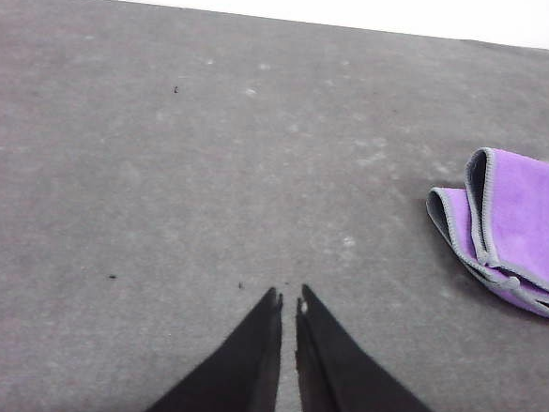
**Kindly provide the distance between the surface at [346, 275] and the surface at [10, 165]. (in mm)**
254 mm

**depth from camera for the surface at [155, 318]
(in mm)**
235 mm

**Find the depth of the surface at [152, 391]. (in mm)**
205 mm

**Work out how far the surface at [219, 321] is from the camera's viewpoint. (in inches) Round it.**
9 in

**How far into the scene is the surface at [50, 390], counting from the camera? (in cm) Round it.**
20 cm

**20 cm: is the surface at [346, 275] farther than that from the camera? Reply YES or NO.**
YES

